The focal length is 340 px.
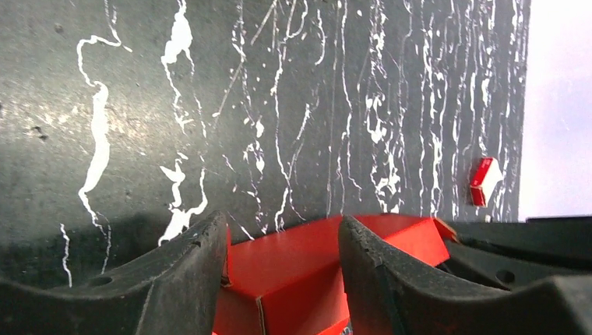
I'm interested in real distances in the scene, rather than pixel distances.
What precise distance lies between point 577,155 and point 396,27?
0.552m

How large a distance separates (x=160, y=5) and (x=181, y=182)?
0.291 ft

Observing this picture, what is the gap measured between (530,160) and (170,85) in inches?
29.65

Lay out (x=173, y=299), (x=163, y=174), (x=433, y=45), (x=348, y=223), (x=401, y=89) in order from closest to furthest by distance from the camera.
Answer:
(x=173, y=299), (x=348, y=223), (x=163, y=174), (x=401, y=89), (x=433, y=45)

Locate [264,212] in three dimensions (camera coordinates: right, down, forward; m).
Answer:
(-0.020, 0.029, 0.216)

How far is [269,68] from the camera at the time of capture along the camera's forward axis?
216 millimetres

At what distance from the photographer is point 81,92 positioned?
0.142 meters

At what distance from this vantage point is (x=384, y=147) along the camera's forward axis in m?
0.315

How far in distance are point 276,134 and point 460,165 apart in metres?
0.327

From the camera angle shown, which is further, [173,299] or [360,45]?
[360,45]

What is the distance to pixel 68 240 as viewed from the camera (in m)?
0.139

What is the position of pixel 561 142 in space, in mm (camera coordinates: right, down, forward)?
(514, -49, 662)

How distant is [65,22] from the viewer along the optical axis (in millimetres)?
137

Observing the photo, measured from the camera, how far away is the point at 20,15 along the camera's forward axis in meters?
0.127

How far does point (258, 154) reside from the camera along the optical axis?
0.211 metres

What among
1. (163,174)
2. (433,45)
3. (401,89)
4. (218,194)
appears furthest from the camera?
(433,45)

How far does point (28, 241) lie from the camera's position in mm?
129

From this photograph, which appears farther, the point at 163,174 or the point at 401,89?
the point at 401,89

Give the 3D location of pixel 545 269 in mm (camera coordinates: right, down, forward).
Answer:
(141, 58, 191)

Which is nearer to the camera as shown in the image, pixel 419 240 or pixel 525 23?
pixel 419 240

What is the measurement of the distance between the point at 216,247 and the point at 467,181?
1.448ft

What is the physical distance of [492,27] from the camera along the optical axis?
52.7 centimetres

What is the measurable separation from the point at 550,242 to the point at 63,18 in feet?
0.890
